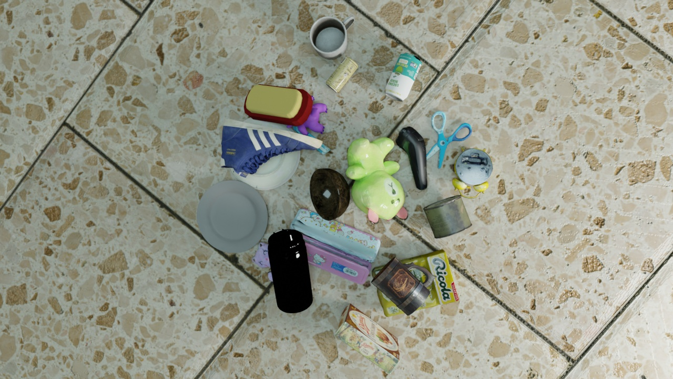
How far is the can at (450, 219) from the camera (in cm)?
109.5
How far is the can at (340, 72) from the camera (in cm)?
113.3
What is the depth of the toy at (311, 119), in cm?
113.4
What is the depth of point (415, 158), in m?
1.098
